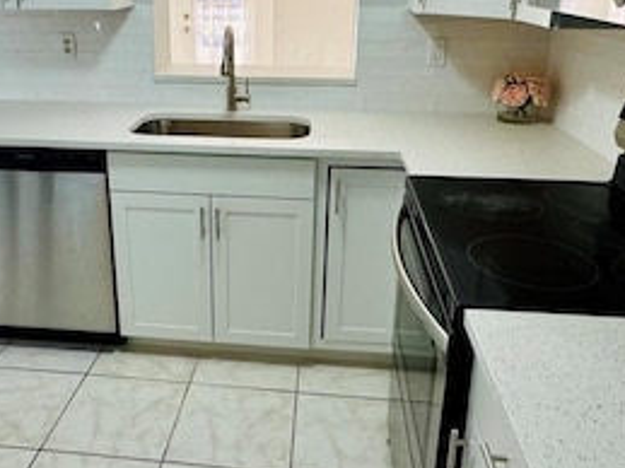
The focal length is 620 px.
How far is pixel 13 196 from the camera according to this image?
225cm

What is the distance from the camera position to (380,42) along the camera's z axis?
2.60 meters

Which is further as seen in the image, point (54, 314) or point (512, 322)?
point (54, 314)

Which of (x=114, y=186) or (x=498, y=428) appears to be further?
(x=114, y=186)

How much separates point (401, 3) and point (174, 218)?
129 cm

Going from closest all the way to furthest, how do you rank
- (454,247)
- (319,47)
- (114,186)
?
(454,247) < (114,186) < (319,47)

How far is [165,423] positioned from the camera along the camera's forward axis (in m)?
2.20

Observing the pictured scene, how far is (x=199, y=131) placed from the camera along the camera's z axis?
263cm

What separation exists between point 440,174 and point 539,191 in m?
0.27

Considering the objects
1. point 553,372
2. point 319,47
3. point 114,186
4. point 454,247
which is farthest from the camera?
point 319,47

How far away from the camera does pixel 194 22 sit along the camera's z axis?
6.04 m

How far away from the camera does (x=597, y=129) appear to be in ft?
7.16

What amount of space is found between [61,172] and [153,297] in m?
0.60

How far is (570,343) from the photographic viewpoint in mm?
1075

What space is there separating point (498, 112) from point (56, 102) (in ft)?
6.36

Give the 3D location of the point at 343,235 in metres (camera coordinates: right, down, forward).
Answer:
(0.10, -0.01, 2.28)

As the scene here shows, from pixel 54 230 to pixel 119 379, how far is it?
24.8 inches

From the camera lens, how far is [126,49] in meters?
2.61

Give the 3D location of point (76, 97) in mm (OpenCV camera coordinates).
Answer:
(-1099, -638, 2700)

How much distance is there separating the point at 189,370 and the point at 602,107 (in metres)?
1.78

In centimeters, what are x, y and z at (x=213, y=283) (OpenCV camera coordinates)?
(-40, 17, 239)

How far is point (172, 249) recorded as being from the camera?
2340 mm

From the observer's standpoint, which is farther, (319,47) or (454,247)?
(319,47)
